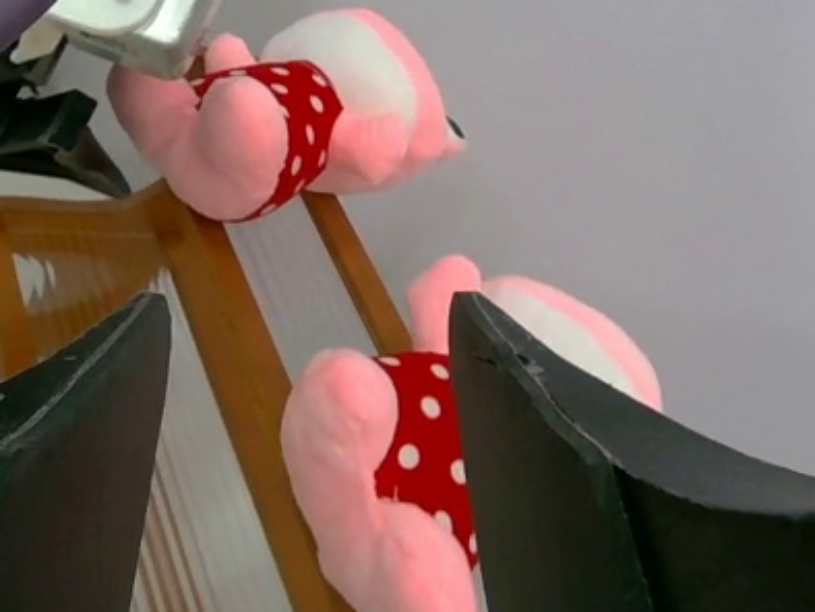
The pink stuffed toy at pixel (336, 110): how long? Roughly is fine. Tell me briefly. The overall length of the pink stuffed toy at pixel (336, 110) works out to 15 cm.
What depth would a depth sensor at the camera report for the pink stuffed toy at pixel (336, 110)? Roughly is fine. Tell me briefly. The pink stuffed toy at pixel (336, 110) sits 38 cm from the camera.
